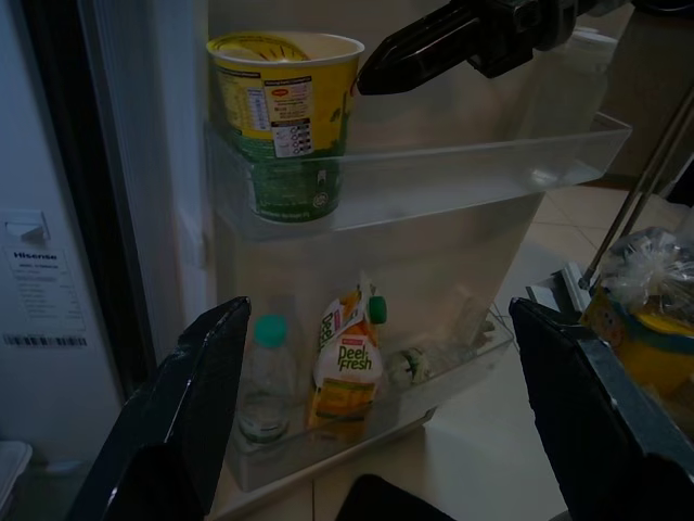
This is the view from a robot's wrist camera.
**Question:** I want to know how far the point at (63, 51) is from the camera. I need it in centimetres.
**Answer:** 26.0 centimetres

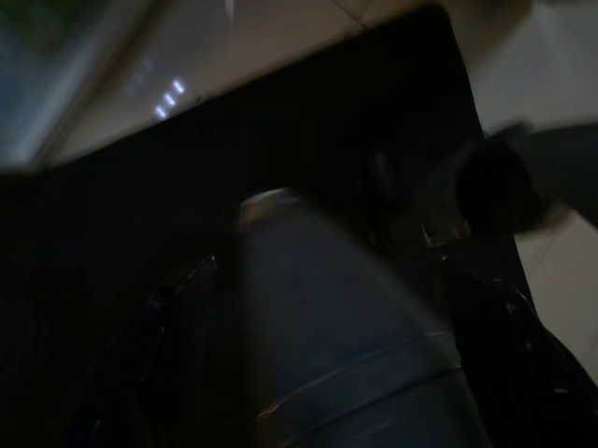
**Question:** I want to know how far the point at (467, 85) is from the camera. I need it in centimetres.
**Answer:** 63.2 centimetres

